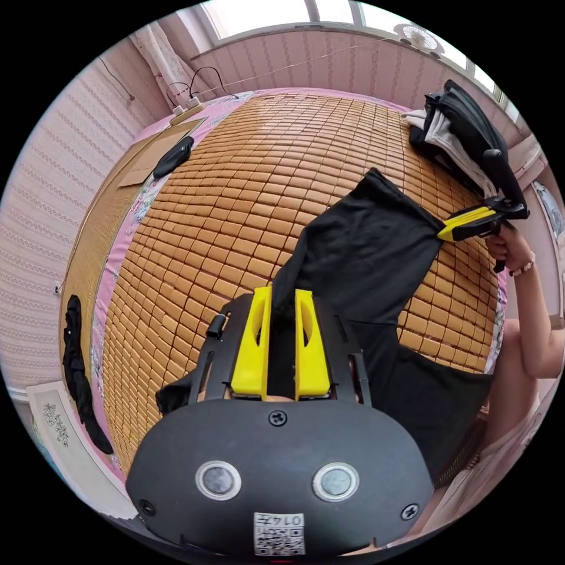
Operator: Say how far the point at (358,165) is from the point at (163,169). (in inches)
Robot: 24.2
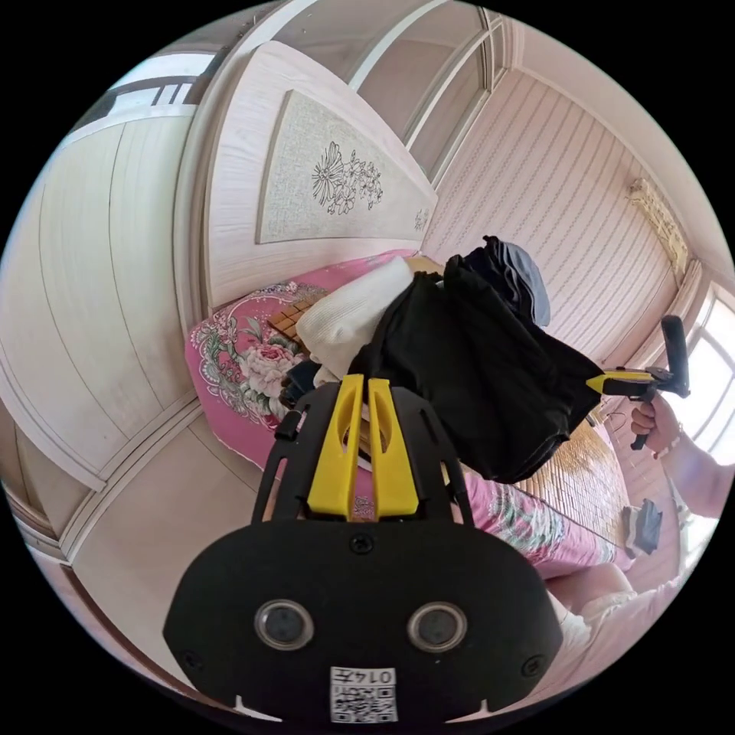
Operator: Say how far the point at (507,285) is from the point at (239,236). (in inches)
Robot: 25.3
